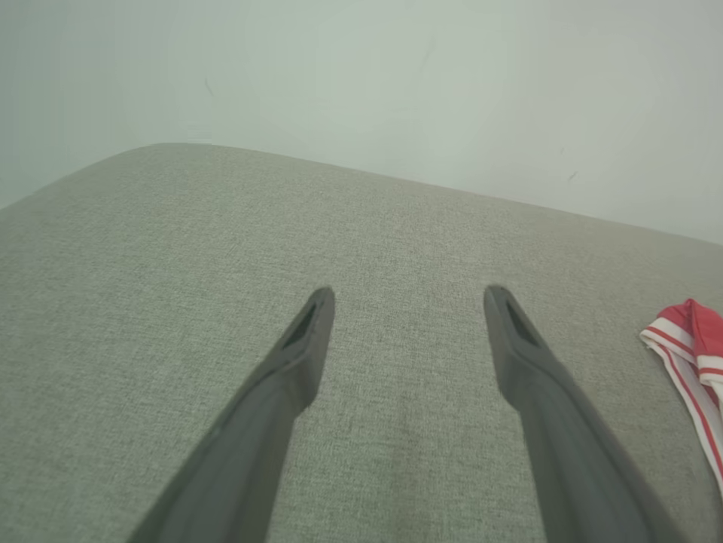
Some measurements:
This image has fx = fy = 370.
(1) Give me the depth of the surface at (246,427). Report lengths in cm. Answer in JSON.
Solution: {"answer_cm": 6.8}
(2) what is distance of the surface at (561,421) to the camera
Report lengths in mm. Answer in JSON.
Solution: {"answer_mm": 62}
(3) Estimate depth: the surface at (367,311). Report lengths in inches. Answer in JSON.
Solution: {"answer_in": 9.2}
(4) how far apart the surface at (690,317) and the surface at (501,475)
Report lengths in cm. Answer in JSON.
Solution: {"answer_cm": 17.3}
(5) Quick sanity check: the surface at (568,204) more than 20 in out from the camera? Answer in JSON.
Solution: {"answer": true}
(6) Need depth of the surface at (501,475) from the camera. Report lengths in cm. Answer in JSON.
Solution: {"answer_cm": 16.2}
